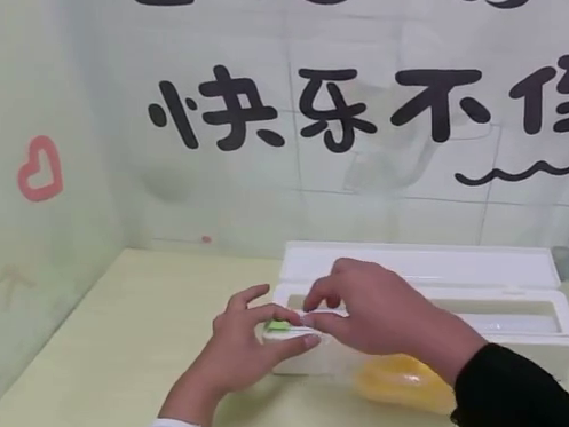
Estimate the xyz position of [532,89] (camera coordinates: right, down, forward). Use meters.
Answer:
(0.264, -0.150, 0.556)

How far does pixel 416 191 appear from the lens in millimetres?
677

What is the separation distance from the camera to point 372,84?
601 mm

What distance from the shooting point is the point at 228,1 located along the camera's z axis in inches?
22.99

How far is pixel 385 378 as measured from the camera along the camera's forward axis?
57.3 centimetres

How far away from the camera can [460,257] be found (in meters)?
0.646

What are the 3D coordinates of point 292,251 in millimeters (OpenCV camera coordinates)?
(11, 52, 686)

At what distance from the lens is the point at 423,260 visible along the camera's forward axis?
0.644 meters

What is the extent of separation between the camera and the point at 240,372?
0.516m

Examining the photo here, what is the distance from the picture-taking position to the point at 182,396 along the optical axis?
50.4 centimetres

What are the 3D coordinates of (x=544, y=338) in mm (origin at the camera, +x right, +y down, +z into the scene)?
(280, 151, 550)

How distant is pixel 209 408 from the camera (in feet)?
1.639

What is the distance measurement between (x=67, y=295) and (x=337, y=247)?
0.341 m

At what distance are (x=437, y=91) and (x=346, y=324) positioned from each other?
0.301 m
